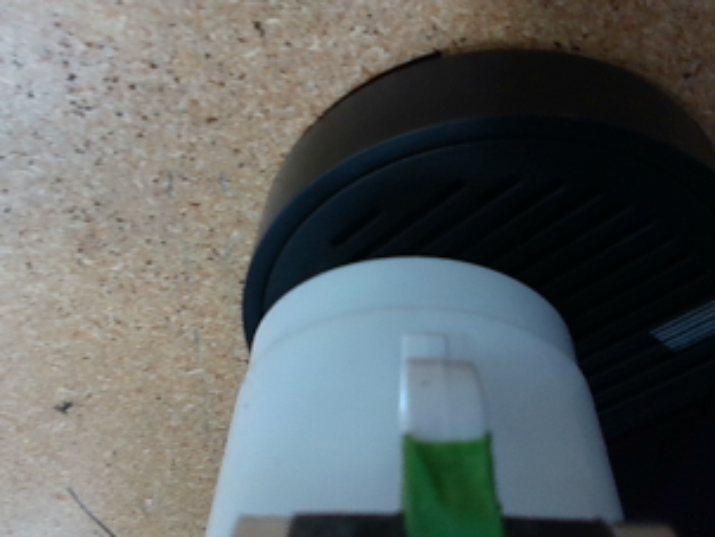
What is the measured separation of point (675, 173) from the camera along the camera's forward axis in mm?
137

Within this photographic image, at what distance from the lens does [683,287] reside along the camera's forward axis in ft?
0.510

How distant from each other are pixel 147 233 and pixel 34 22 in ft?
0.193

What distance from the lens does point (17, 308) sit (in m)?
0.218

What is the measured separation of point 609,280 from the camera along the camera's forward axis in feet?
0.511

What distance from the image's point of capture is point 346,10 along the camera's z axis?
5.94 inches

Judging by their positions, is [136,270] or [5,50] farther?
[136,270]

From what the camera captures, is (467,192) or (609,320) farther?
(609,320)

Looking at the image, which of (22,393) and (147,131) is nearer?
(147,131)

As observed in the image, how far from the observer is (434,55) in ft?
0.512

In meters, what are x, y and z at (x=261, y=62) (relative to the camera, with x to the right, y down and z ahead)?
(-0.021, -0.045, 0.160)

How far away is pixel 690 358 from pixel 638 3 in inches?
3.20

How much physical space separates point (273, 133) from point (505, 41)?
5.7 cm

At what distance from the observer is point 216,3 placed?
0.152 metres

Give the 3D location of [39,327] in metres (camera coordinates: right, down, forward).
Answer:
(-0.097, 0.018, 0.223)

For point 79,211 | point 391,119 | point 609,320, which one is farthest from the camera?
point 79,211

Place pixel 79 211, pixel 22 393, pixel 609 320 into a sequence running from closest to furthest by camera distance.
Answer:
pixel 609 320 → pixel 79 211 → pixel 22 393

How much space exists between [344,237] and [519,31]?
5.6 centimetres

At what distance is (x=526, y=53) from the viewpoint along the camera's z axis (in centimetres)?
15.1

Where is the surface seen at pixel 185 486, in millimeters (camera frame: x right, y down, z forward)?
(-65, 82, 277)

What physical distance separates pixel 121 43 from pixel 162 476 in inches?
6.77

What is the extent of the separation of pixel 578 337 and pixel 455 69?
6.8 cm

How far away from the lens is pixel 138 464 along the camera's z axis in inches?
10.61
